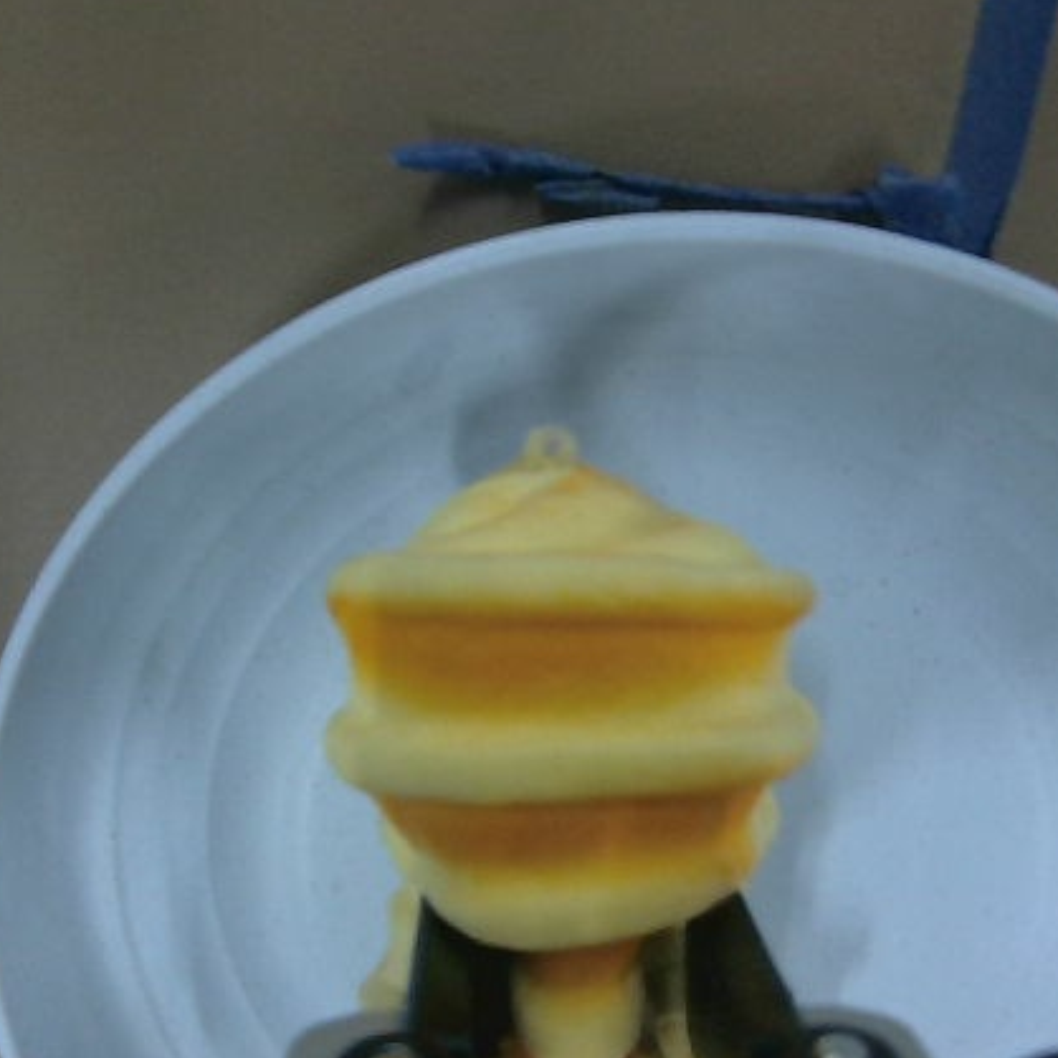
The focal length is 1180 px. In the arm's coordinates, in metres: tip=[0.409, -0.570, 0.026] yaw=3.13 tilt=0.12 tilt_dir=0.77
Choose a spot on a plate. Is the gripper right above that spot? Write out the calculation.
Plate: pixel (1036, 851)
Where the gripper would land: (580, 960)
Error right in the image ~ 0.070 m
Error up in the image ~ 0.003 m
Image right, in the arm's axes = (cos(yaw), sin(yaw)) = (cos(3.13), sin(3.13)) = (-1.000, 0.012)
Image up, in the arm's axes = (-sin(yaw), cos(yaw)) = (-0.012, -1.000)
Move = error right * image right + error up * image up = 0.070 * (-1.000, 0.012) + 0.003 * (-0.012, -1.000) = (-0.070, -0.002) m
Goal = tip + move = (0.409, -0.570) + (-0.070, -0.002) = (0.339, -0.572) m
Distance to move = sqrt((-0.070)**2 + (-0.002)**2) = 0.070 m
Lined up (within 0.02 m)? 0.070 >= 0.02, so no
